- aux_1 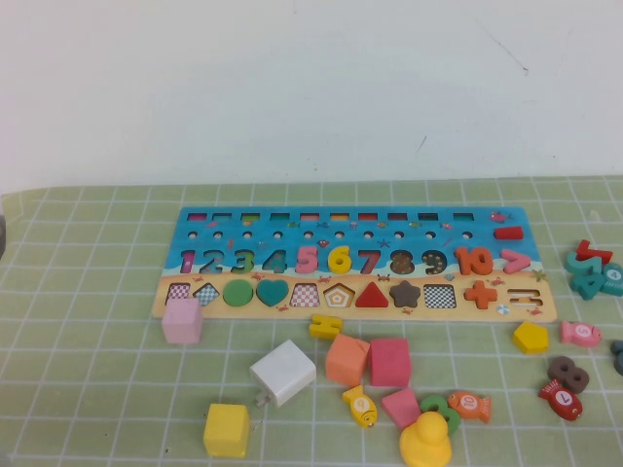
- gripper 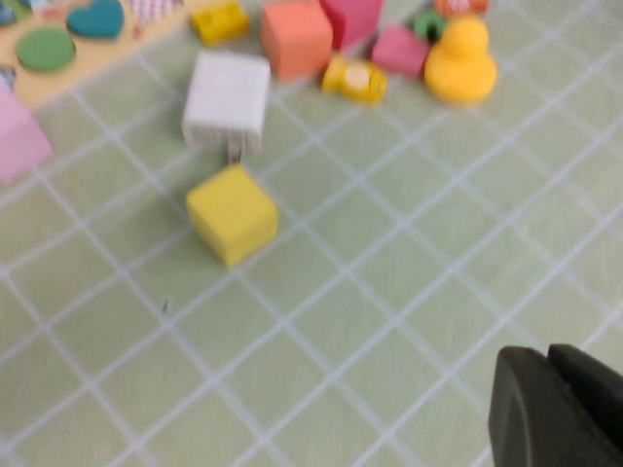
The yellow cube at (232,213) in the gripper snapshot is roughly 45 mm across.
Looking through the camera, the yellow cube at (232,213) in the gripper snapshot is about 328 mm away.
